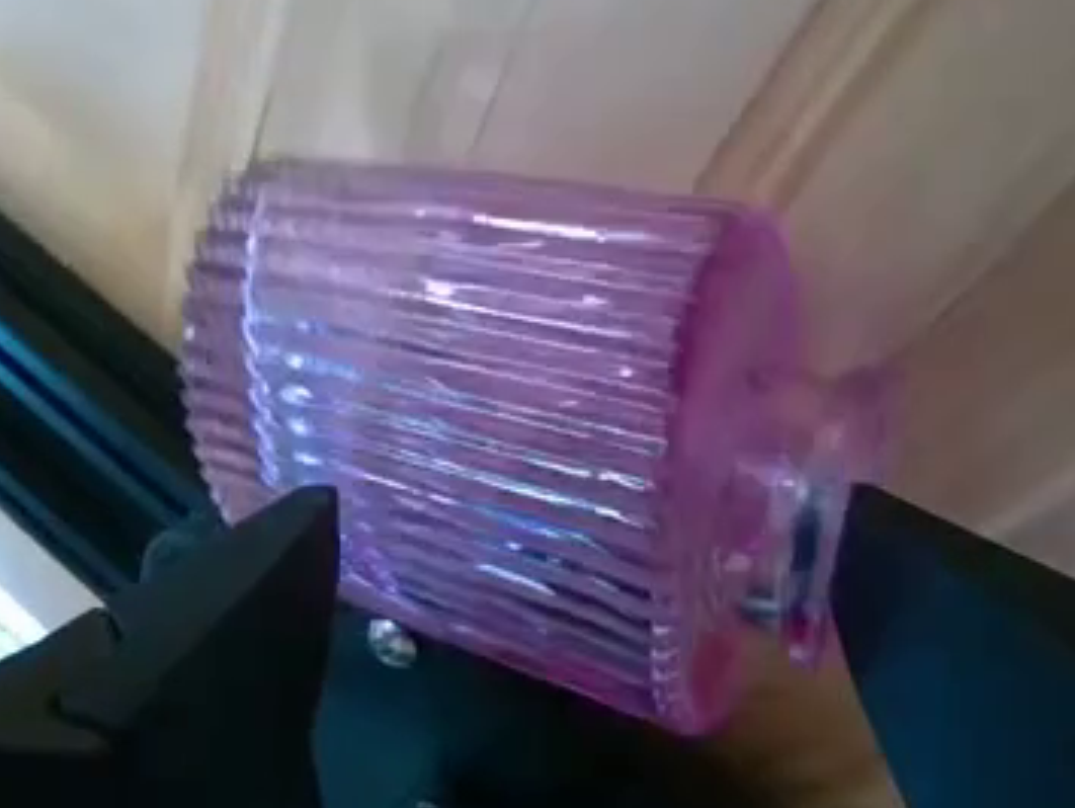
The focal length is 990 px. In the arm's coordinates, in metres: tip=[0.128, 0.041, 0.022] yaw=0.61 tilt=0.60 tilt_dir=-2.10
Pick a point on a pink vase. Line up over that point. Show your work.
Pink vase: pixel (493, 350)
Going straight down, the gripper lands at: (595, 533)
Offset right in the image ≈ -0.014 m
Offset up in the image ≈ 0.018 m
Image right, in the arm's axes = (cos(yaw), sin(yaw)) = (cos(0.61), sin(0.61)) = (0.820, 0.573)
Image up, in the arm's axes = (-sin(yaw), cos(yaw)) = (-0.573, 0.820)
Move = offset right × image right + offset up × image up = -0.014 × (0.820, 0.573) + 0.018 × (-0.573, 0.820) = (-0.022, 0.007) m
New position = tip + move = (0.128, 0.041) + (-0.022, 0.007) = (0.106, 0.048) m
Distance to move = √((-0.022)² + 0.007²) = 0.023 m
Lined up to begin with (within 0.02 m)? 0.023 ≥ 0.02, so no
